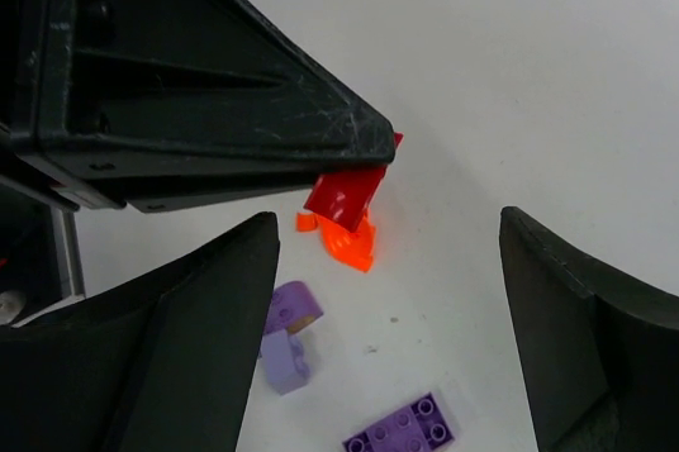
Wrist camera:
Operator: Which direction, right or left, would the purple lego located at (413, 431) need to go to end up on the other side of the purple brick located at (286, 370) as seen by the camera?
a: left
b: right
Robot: a: left
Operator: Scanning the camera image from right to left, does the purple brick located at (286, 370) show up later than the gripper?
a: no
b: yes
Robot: b: yes
